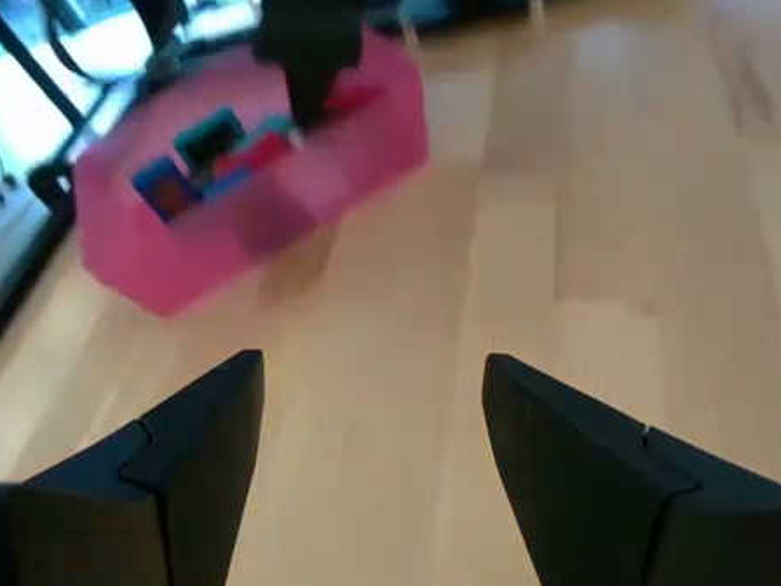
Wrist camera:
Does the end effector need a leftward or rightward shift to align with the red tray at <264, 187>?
Left.

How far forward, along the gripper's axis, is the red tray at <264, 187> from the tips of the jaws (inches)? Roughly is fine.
10 inches.

